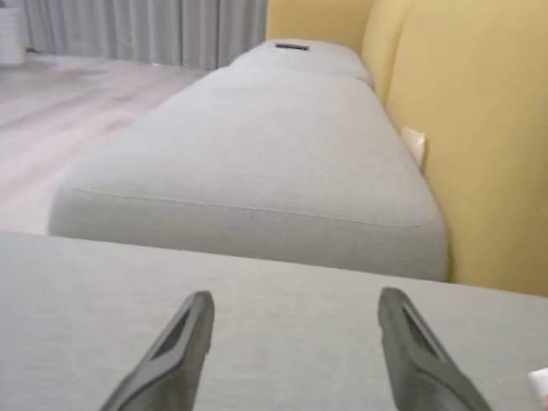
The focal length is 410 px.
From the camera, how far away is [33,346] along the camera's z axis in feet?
0.752

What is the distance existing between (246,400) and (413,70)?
1093 millimetres

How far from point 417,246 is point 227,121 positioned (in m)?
0.407

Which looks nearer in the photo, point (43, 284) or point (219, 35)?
point (43, 284)

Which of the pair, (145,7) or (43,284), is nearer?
(43,284)

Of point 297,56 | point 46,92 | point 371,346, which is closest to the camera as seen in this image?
point 371,346

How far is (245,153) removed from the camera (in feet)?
2.085

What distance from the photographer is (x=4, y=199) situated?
1263mm

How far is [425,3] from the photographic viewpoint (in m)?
1.171

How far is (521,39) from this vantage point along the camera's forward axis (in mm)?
513

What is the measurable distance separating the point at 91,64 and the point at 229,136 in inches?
128.98

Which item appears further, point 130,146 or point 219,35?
point 219,35

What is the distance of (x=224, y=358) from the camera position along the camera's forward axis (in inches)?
9.16

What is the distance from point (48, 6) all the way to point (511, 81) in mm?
4153

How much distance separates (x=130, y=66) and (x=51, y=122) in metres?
1.776

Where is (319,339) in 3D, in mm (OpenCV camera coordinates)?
(30, 87, 257)

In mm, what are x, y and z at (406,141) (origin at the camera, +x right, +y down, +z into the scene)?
(287, -136, 908)

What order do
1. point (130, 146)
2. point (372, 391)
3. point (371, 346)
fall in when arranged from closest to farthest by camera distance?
point (372, 391) < point (371, 346) < point (130, 146)

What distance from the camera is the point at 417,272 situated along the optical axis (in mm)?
539

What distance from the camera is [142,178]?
56.8 cm

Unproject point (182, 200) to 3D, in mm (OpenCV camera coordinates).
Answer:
(-119, -6, 545)

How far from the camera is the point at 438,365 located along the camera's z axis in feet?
0.255

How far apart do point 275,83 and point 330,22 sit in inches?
69.33
